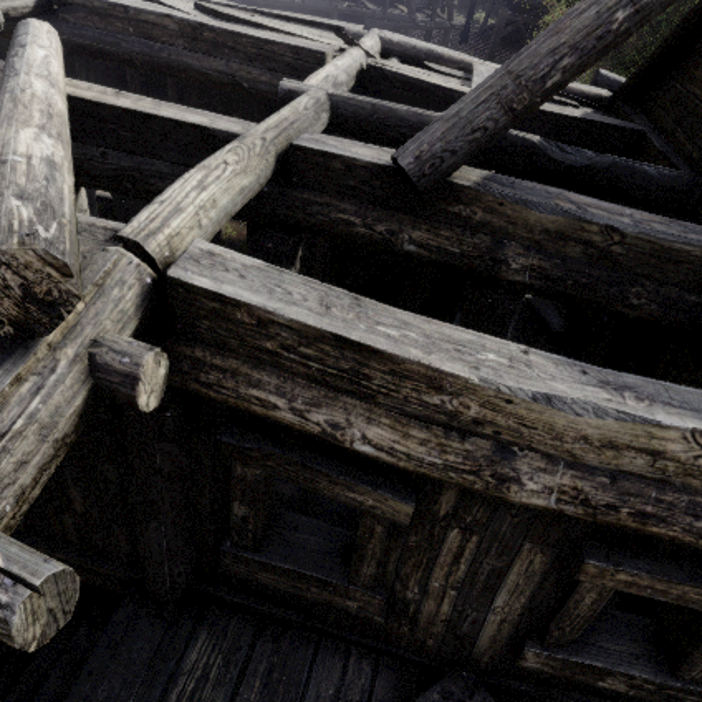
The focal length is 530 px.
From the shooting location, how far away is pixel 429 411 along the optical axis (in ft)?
9.59

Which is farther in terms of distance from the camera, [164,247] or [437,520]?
[437,520]

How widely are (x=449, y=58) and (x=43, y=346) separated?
9286mm

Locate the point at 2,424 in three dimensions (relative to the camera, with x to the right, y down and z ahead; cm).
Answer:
(-143, 31, 215)

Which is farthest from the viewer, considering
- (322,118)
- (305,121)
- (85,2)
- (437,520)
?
(85,2)

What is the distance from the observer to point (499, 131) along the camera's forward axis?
14.6 ft

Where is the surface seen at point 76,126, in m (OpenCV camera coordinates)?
(-2.54, -2.06, 5.00)

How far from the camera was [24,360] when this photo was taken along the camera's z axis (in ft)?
7.51

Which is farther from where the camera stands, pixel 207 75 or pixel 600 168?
pixel 207 75

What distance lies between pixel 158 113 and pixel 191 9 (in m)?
5.42

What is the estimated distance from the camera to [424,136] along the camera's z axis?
443cm

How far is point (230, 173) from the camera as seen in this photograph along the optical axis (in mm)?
3889

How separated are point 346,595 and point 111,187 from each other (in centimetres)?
437

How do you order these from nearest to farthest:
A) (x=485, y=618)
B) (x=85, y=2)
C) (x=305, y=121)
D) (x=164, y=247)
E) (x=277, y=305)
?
(x=277, y=305) → (x=164, y=247) → (x=485, y=618) → (x=305, y=121) → (x=85, y=2)

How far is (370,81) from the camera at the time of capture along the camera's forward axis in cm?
806

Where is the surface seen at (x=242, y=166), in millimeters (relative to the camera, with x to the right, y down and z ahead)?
(-821, -1389, 4091)

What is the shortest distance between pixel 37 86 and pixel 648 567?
496 cm

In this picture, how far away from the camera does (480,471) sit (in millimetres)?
2955

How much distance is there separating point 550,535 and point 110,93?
5.29m

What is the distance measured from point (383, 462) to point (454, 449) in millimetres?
502

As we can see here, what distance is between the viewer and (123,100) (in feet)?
16.3

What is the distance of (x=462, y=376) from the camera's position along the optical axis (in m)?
2.74

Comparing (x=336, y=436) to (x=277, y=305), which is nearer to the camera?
(x=277, y=305)
